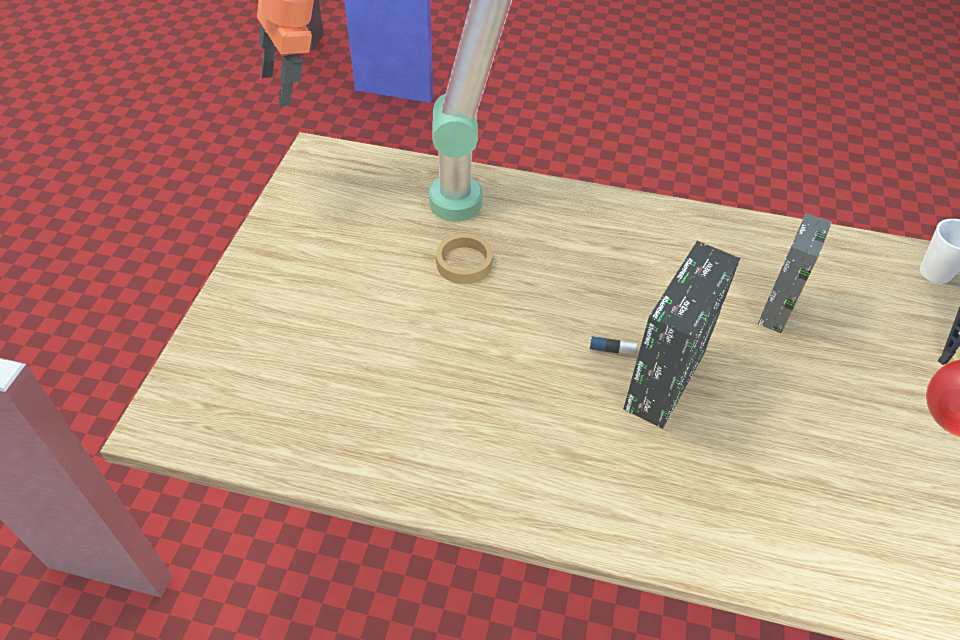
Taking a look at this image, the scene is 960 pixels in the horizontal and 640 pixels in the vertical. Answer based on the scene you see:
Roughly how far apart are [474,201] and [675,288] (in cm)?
47.9

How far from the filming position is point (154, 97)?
3196 mm

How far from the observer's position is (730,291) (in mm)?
1341

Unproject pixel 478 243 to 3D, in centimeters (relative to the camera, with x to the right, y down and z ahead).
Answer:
(-0.3, -13.0, 137.6)

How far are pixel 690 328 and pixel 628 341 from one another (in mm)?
236

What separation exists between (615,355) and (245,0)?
3.116 m

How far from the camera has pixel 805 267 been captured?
1.175 meters

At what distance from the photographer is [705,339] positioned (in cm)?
115.6

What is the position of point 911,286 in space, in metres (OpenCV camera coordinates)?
(0.720, -0.056, 1.355)

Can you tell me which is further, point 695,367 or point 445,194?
point 445,194

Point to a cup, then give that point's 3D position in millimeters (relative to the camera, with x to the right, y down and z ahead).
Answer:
(942, 253), at (747, -107, 1312)

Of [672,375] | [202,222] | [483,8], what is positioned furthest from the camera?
[202,222]

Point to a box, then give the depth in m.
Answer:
(794,272), 1.190 m

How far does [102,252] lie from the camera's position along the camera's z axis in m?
2.655

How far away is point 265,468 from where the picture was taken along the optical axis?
111.7 cm

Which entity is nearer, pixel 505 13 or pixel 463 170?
pixel 505 13

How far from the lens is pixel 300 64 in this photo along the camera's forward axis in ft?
3.876

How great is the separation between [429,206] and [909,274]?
83.0 centimetres

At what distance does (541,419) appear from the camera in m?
1.176
